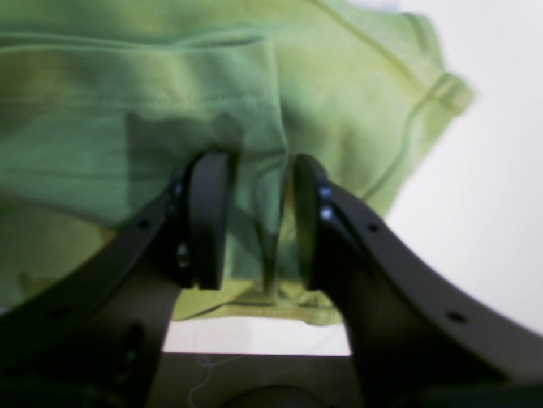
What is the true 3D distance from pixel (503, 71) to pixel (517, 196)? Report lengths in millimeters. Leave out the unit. 82
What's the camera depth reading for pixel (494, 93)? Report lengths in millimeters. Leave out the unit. 165
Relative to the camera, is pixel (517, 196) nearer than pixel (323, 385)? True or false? True
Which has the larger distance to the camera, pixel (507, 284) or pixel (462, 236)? pixel (507, 284)
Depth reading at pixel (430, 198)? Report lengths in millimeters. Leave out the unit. 185
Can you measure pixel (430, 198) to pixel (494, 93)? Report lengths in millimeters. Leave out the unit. 62
